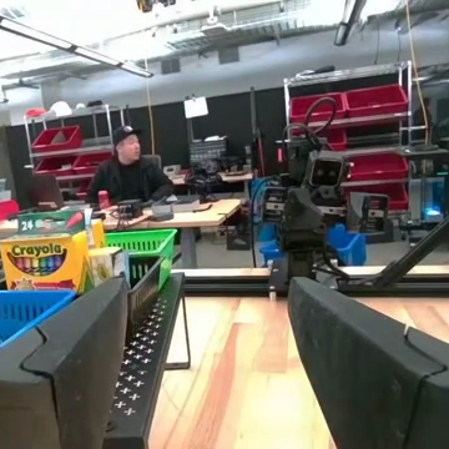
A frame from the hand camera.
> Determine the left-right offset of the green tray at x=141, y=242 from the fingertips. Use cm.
From here, 5.7 centimetres to the left.
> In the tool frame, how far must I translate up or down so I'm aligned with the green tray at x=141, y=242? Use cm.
It's 15.3 centimetres down in the gripper's frame.
